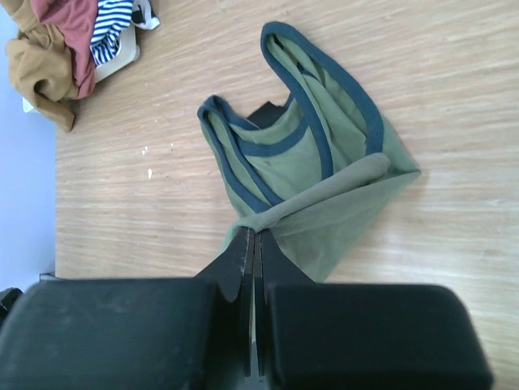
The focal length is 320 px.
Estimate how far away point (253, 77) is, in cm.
42.8
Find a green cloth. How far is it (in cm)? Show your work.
Pixel: (314, 166)
Endpoints: (238, 215), (357, 83)
Size in pixels = √((357 - 238)² + (215 - 83)²) = 178 px
True size ≈ 21.9 cm
Depth = focal length × true size / size in pixels = 320 × 21.9 / 178 = 39.4 cm
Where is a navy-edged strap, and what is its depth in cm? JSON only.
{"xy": [274, 28], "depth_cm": 37.3}
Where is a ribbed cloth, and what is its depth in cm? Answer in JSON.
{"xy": [114, 12], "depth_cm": 48.0}
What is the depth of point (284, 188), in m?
0.391
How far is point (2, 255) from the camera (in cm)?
70.6
